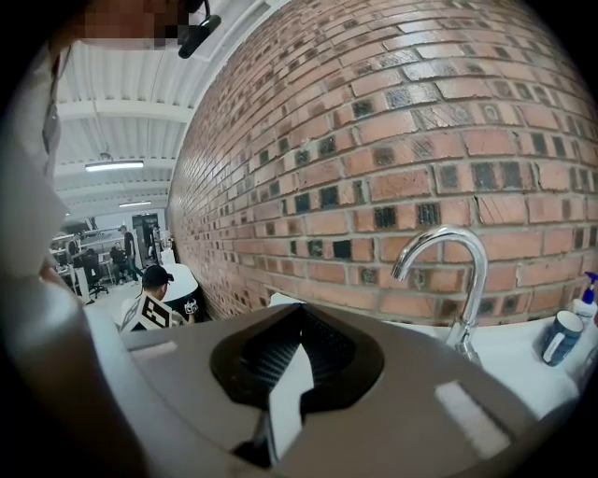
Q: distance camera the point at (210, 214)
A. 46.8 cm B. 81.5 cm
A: B
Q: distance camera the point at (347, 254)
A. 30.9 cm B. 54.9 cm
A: A
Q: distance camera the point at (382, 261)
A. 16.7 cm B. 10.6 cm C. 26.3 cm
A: C
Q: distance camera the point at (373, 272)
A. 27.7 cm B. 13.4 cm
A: A
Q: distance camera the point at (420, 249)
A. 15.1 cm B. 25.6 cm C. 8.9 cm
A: A
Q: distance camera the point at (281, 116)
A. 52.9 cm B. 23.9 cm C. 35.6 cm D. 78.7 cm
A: C
